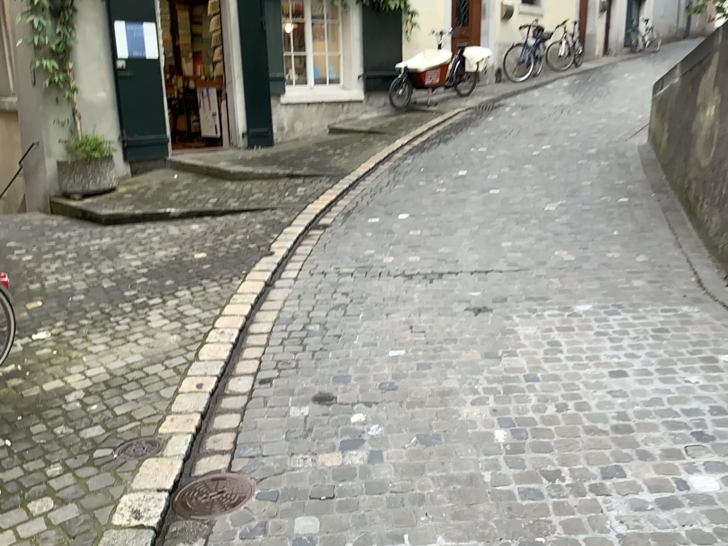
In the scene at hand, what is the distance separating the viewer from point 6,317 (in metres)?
4.72

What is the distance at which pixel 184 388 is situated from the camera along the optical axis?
360cm

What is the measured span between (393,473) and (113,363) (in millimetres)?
1836

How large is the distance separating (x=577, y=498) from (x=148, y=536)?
1.48 m

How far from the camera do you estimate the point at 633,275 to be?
4.97 m

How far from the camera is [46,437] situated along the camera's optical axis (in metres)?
3.24

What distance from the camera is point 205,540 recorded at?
254 centimetres

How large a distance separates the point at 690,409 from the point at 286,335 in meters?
2.17

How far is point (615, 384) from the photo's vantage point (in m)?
3.47

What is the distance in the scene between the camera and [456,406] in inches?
133

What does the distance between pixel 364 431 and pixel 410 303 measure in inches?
63.2

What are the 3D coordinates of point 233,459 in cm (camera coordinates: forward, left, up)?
(306, 53, -76)

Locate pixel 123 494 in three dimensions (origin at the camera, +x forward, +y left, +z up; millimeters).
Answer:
(2761, 881, -814)

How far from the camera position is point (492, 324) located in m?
4.30

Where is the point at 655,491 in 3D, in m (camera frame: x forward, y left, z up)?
(2.65, -1.03, -0.77)

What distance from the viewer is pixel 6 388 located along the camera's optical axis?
3.76 meters
